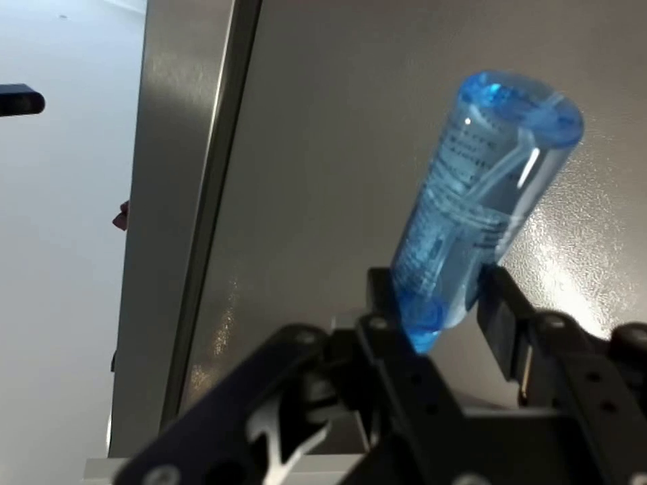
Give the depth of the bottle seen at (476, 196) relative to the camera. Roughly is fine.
~5 inches
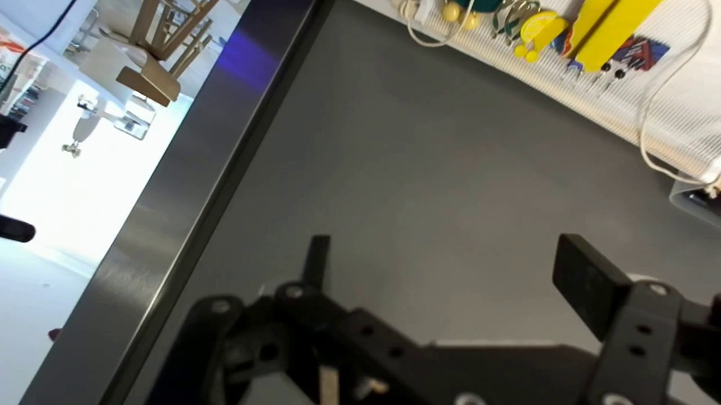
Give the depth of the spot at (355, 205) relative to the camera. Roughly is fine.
~17 inches
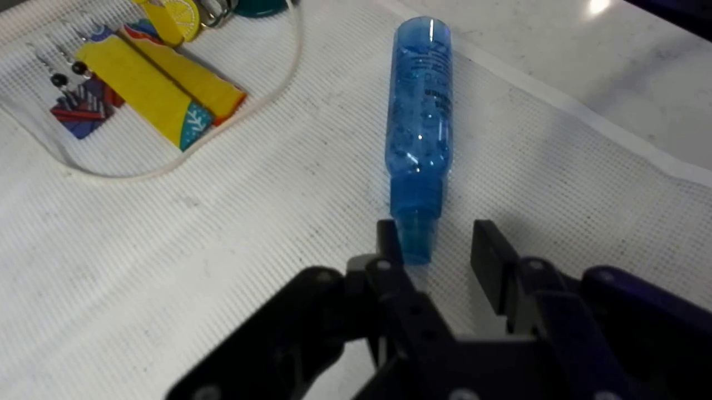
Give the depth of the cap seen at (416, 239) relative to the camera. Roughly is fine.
~7 inches
